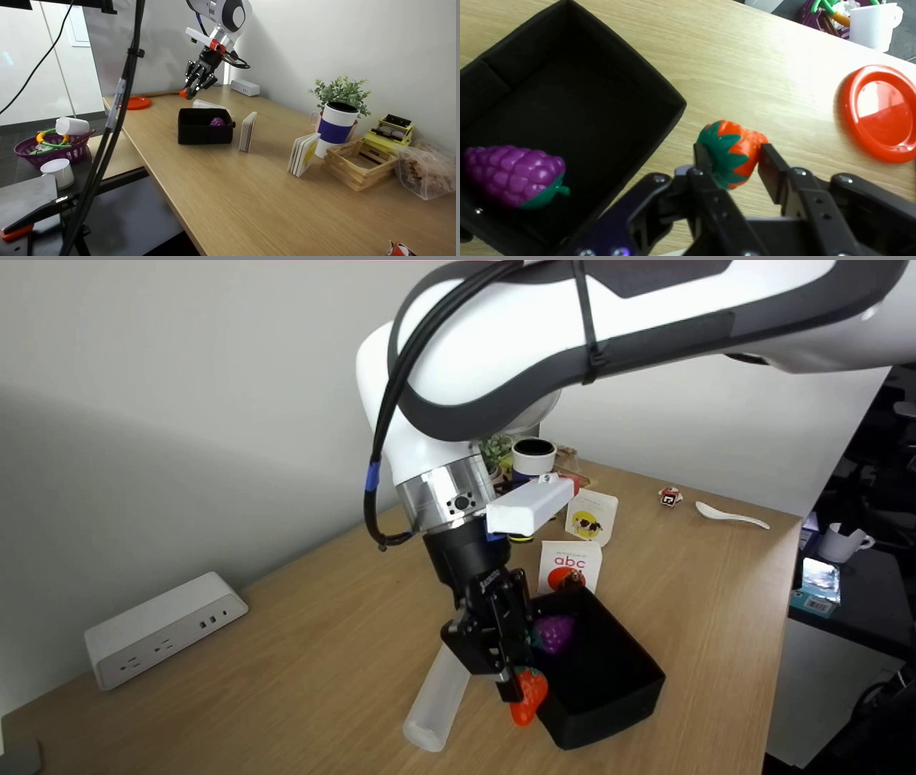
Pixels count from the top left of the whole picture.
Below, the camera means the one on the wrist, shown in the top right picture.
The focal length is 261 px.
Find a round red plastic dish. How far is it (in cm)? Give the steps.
Location: (885, 120)
Edge pixels: (876, 64), (876, 158)
Size in pixels = 158 - 64 = 94 px
Physical size ≈ 13.2 cm
Depth = focal length · physical size / size in pixels = 261 · 13.2 / 94 = 36.7 cm
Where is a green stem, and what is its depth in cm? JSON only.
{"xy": [563, 190], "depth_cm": 21.1}
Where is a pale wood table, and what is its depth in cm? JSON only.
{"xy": [752, 78], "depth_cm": 31.3}
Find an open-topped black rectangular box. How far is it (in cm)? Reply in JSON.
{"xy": [628, 78], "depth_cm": 25.8}
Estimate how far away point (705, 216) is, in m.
0.092
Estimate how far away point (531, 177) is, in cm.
19.4
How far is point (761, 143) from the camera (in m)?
0.165
